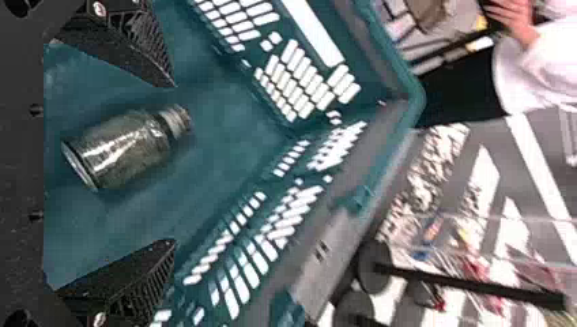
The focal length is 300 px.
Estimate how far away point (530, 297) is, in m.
1.145
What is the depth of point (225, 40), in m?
0.443
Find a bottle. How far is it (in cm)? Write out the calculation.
Pixel: (125, 150)
Edges: (117, 116), (145, 168)
Size in the image = sqrt((145 - 117)^2 + (168 - 116)^2) = 59 px
True size ≈ 6.2 cm
Distance from the camera = focal length * true size / size in the image = 300 * 6.2 / 59 = 31.5 cm
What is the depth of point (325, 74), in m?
0.381
